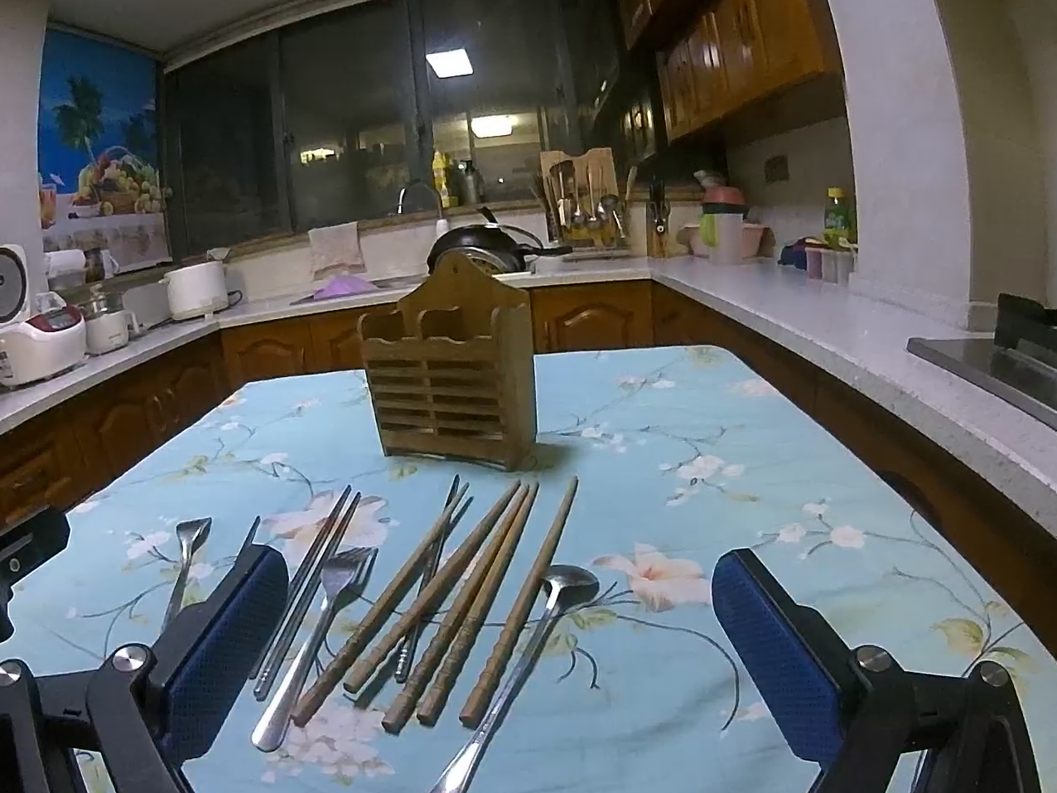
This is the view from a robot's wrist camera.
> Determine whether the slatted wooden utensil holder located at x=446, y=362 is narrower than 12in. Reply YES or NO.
YES.
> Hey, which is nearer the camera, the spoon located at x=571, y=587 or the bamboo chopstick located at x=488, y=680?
The bamboo chopstick.
